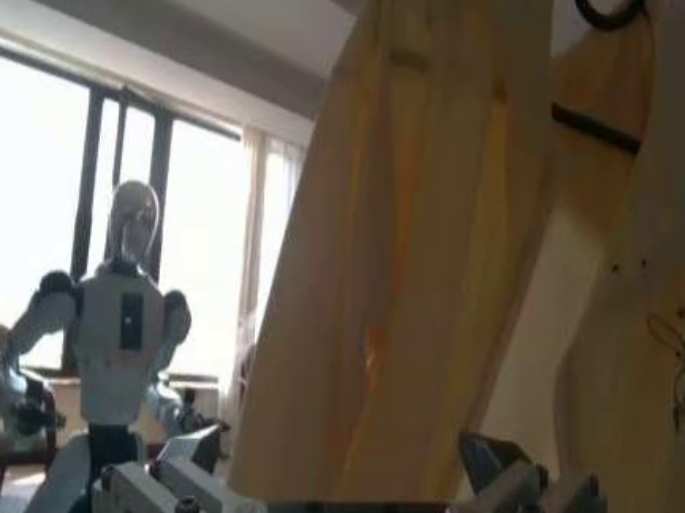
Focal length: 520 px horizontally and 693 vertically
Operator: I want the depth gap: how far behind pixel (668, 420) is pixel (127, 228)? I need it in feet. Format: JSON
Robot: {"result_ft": 4.2}
